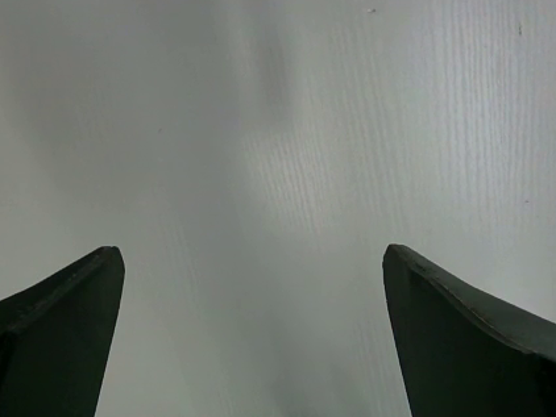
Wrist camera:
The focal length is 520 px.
the depth at point 193,20? (in millimeters)
Answer:
274
Range to point 273,405? (in millimeters)
Answer:
366
Less than 570 mm between the lens and point 25,179? True or false?
Answer:
true
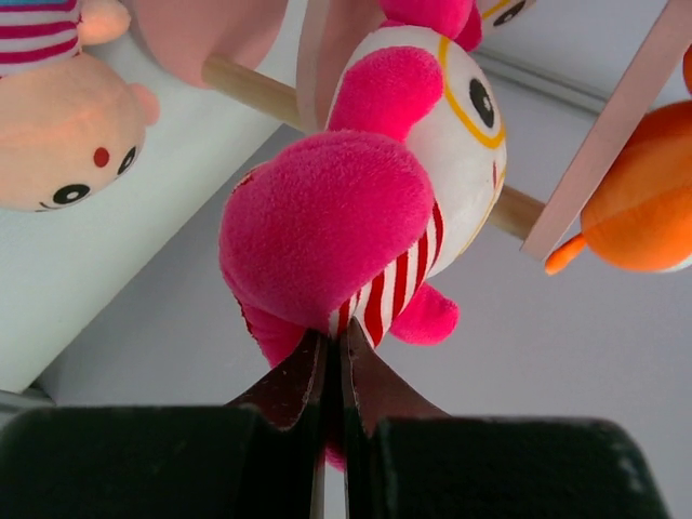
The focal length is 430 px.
the depth at point 635,427? (in millimeters)
Answer:
442
Range to point 417,434? (in millimeters)
Answer:
33
Less than 80 mm between the lens and point 474,77? True or false?
Answer:
false
